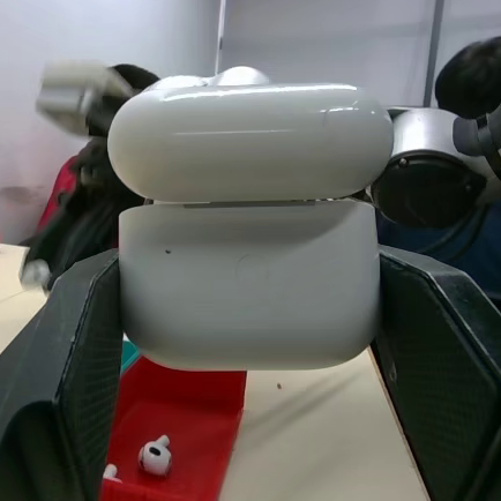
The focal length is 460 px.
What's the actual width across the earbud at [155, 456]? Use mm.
17 mm.
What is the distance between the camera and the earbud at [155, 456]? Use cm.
23.9 cm.
